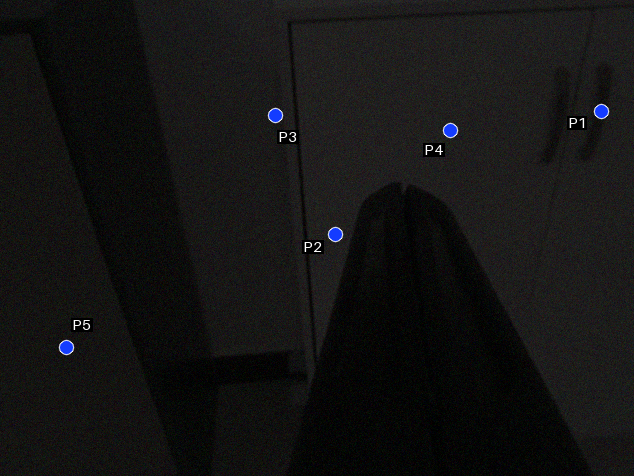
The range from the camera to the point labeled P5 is 23.0 inches.
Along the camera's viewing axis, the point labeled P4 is 18.4 inches out.
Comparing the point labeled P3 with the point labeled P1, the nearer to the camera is the point labeled P1.
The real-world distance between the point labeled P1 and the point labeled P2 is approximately 9.0 inches.
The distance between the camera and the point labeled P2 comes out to 20.5 inches.
